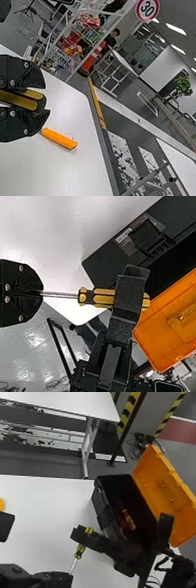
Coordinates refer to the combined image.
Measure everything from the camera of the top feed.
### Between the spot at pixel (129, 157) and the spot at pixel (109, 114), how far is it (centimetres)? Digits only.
88.2

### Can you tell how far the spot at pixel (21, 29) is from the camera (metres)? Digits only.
3.216

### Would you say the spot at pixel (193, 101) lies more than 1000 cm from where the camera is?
no

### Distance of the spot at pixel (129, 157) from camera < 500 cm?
yes

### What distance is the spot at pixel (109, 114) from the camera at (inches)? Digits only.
122.8

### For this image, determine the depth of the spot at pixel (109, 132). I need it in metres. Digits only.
2.588

